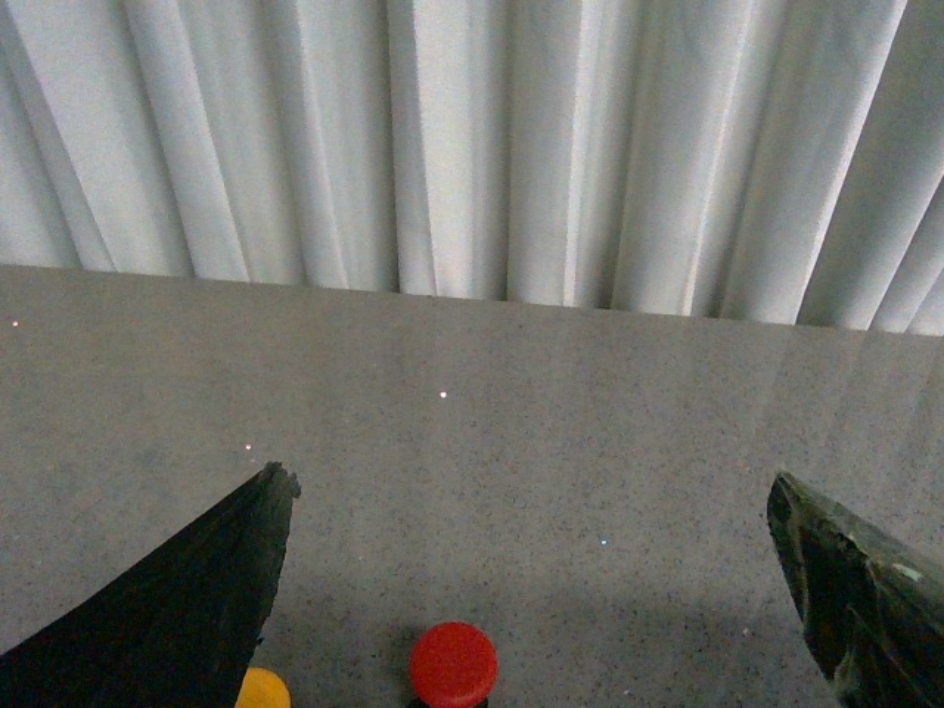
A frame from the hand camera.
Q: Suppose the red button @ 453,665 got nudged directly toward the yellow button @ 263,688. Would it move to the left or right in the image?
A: left
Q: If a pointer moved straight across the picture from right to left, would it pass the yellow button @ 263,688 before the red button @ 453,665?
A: no
